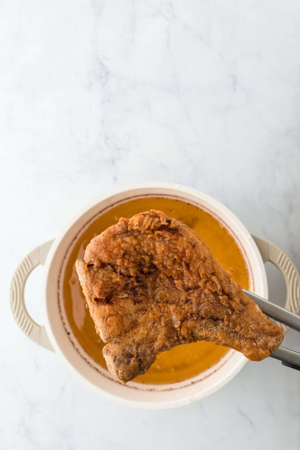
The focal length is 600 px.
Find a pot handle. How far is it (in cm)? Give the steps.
Location: (19, 296)
Edge pixels: (28, 254), (30, 338)
Size in the image = √((30 - 28)² + (338 - 254)²) = 84 px
Real size ≈ 9.3 cm
Depth = focal length · real size / size in the image = 600 · 9.3 / 84 = 66.4 cm
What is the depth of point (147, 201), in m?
0.659
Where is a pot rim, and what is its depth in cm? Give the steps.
Location: (128, 190)
Edge pixels: (128, 404), (171, 183)
Size in the image = √((171 - 128)² + (404 - 183)²) = 225 px
Real size ≈ 23.7 cm
Depth = focal length · real size / size in the image = 600 · 23.7 / 225 = 63.2 cm
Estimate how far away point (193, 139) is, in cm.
71.8
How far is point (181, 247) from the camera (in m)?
0.490
